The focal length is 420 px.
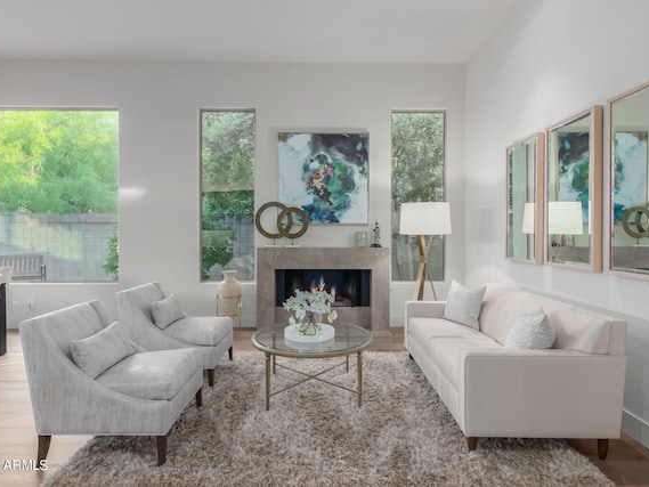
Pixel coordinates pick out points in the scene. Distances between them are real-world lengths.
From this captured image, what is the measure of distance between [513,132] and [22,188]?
6.04m

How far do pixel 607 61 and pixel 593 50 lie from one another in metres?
0.19

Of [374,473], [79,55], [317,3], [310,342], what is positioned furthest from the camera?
[79,55]

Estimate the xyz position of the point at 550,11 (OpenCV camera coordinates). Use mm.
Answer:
(1865, -1909, 3419)

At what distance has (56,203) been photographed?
18.4 feet

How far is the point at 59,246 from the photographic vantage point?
5.61 metres

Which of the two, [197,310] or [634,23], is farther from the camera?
[197,310]

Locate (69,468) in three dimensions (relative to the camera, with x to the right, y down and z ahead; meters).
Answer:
(-1.35, 1.19, 2.25)

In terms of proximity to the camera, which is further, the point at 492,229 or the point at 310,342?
the point at 492,229

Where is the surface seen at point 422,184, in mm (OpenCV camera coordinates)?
(1312, -791, 5563)

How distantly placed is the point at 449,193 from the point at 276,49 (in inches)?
111

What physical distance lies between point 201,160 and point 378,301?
9.71 feet

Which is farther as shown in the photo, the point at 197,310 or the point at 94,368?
the point at 197,310

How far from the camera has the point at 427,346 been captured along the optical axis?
3.24 meters

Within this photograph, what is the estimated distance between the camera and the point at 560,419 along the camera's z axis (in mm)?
2262

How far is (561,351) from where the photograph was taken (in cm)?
231

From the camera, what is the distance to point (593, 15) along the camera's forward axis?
113 inches

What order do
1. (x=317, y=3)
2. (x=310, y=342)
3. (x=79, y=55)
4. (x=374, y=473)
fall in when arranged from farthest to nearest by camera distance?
(x=79, y=55) → (x=317, y=3) → (x=310, y=342) → (x=374, y=473)

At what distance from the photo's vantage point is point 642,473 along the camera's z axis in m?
2.16

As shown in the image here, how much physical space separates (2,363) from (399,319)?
433 cm

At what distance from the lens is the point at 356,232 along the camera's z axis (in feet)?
17.9

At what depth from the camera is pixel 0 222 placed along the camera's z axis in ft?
18.4

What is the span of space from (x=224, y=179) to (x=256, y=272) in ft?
4.26
